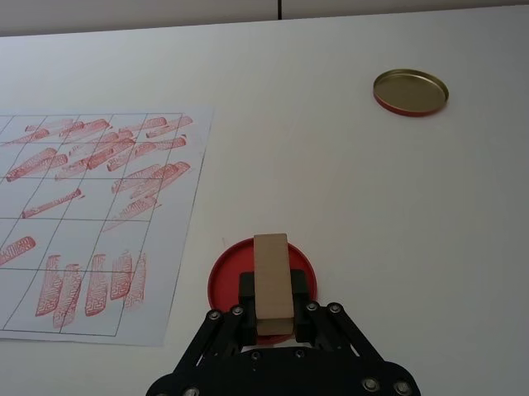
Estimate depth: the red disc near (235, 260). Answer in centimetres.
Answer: Maybe 20.7 centimetres.
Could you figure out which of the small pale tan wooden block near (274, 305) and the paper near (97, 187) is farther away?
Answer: It would be the paper.
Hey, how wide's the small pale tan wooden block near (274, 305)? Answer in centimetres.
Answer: 1.7 centimetres
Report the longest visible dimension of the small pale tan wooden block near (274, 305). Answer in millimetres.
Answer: It's about 48 millimetres long.
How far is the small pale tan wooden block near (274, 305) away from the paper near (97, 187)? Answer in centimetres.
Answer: It comes to 17.9 centimetres.
